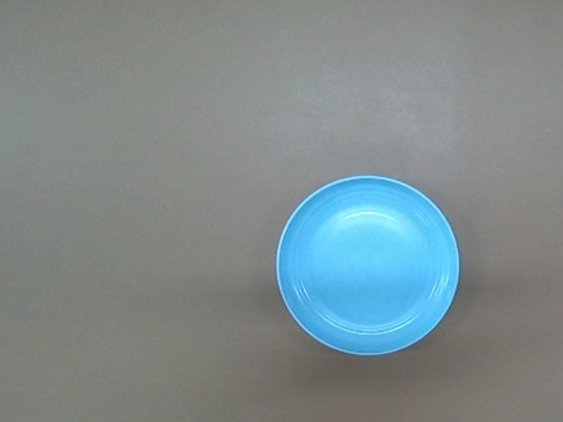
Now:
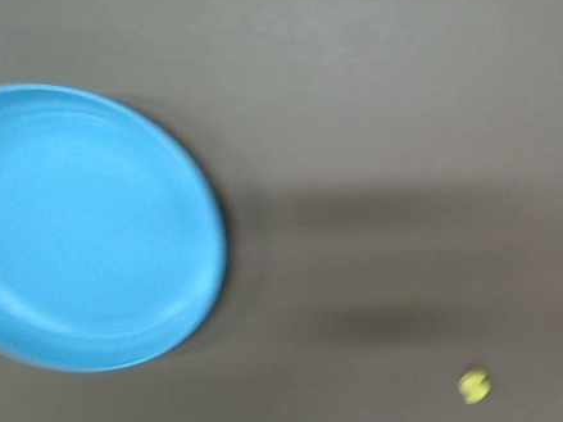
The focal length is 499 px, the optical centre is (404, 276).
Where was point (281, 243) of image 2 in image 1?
[487, 274]
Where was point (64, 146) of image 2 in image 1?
[365, 211]
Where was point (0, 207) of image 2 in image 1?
[321, 248]
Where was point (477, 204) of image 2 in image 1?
out of view
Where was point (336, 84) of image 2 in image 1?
[529, 174]
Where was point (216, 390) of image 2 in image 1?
[432, 376]
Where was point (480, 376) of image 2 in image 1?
out of view
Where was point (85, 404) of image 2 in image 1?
[345, 383]
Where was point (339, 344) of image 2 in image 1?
[518, 345]
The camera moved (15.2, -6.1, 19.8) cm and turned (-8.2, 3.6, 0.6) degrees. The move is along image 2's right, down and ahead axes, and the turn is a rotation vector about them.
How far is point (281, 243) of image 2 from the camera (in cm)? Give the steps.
Match in image 1: (487, 274)
Lens distortion: small
Corrected for the turn = (487, 274) rotated by (8.2, -3.6, -0.6) degrees = (455, 202)
Disparity in x = 455 - 281 = 174 px
Pixels from centre = 455 - 404 = 51 px
Depth = (focal length · move right - pixels from centre · move ahead) / disparity = (499 · 15.2 - 51 · 19.8) / 174 = (7584.8 - 1009.8) / 174 = 6575 / 174 = 37.8 cm
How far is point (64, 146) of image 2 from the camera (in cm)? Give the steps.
Match in image 1: (365, 211)
Lens distortion: small
Corrected for the turn = (365, 211) rotated by (8.2, -3.6, -0.6) degrees = (330, 136)
Disparity in x = 330 - 64 = 266 px
Pixels from centre = 330 - 404 = -74 px
Depth = (focal length · move right - pixels from centre · move ahead) / disparity = (499 · 15.2 - (-74) · 19.8) / 266 = (7584.8 - (-1465.2)) / 266 = 9050 / 266 = 34.0 cm
